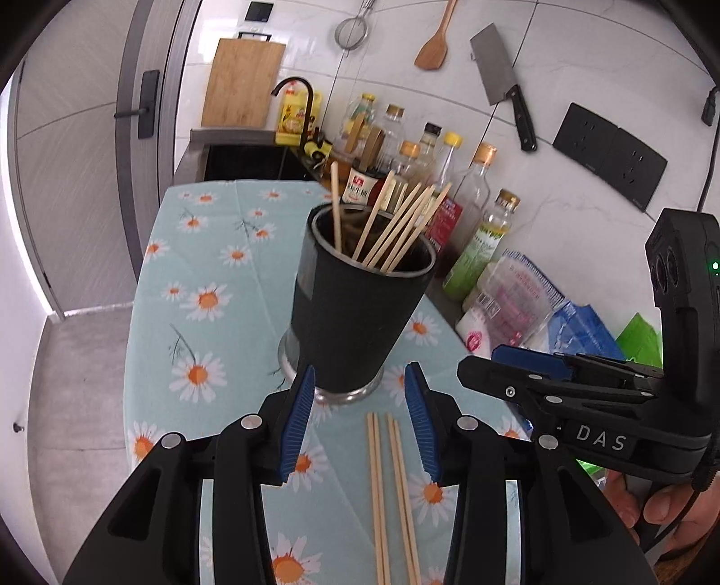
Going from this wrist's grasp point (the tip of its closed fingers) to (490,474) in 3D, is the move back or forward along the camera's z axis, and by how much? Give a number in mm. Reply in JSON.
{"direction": "back", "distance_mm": 75}

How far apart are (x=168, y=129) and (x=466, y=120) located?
40.17 inches

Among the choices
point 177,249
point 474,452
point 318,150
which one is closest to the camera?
point 474,452

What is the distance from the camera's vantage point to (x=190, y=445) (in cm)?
6.6

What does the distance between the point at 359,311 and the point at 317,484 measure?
16.0cm

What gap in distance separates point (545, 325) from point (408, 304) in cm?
23.4

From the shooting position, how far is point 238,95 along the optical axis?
0.73m

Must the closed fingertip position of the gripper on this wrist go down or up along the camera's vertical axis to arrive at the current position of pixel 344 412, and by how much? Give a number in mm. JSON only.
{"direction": "down", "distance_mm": 78}

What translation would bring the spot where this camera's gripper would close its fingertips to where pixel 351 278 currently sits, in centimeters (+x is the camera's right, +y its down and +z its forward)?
(-0.6, -4.9, 4.6)

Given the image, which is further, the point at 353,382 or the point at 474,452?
the point at 353,382

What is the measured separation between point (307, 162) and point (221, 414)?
31.34 inches

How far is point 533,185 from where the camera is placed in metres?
0.35

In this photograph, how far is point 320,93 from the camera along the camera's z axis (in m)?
0.86

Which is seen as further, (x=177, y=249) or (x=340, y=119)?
(x=340, y=119)

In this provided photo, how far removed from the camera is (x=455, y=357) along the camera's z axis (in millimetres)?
364

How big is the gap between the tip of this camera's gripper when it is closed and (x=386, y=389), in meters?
0.18

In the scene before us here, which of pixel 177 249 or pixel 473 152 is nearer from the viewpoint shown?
pixel 177 249

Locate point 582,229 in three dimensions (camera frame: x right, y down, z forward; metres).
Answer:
(0.314, -0.102, 0.294)

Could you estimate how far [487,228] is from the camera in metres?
0.39

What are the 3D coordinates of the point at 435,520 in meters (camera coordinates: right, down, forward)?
(0.071, 0.211, 0.198)

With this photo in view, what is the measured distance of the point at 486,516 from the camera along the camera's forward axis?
0.04m

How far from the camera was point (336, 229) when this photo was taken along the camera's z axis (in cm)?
23.1

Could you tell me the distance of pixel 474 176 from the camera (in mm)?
394

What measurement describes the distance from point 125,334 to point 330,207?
1.45 meters

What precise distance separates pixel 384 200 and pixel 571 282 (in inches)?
14.09

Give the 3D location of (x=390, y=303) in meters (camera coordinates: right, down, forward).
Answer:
(0.020, 0.002, 0.192)

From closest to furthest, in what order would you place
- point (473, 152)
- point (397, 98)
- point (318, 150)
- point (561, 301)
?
point (561, 301)
point (473, 152)
point (397, 98)
point (318, 150)
